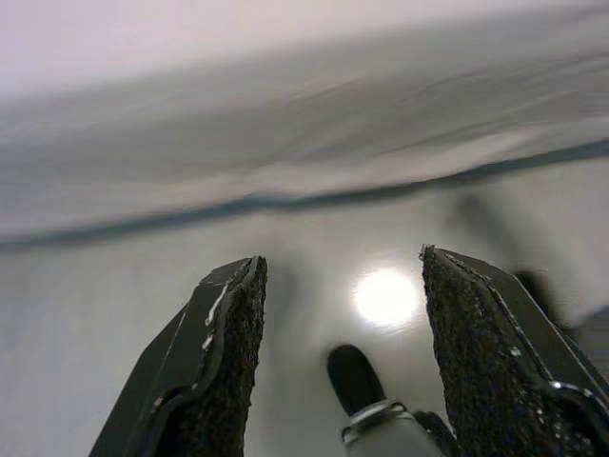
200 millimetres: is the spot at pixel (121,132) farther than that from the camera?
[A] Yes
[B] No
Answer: [A] Yes
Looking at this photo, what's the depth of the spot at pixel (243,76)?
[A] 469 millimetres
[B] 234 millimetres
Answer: [B] 234 millimetres
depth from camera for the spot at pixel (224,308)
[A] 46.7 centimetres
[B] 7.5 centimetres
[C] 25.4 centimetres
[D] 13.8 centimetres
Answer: [B] 7.5 centimetres
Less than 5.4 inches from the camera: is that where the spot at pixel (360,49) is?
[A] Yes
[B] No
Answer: [B] No
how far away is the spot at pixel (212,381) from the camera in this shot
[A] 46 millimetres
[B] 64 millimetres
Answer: [B] 64 millimetres
